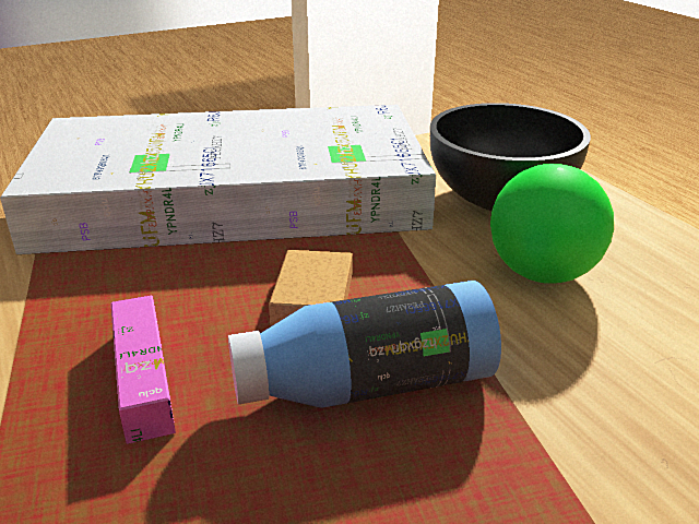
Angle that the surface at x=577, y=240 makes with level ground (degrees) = 77
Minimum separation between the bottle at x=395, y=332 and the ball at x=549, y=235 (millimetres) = 52
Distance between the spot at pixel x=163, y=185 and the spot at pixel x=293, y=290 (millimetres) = 115
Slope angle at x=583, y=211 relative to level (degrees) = 50
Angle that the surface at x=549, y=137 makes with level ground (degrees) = 77
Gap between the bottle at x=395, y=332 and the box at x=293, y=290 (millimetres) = 22
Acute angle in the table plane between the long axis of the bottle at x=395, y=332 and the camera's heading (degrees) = 75
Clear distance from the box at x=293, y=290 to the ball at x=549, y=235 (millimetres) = 79
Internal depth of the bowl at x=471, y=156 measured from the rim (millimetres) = 43
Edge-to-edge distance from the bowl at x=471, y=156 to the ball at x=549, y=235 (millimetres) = 14
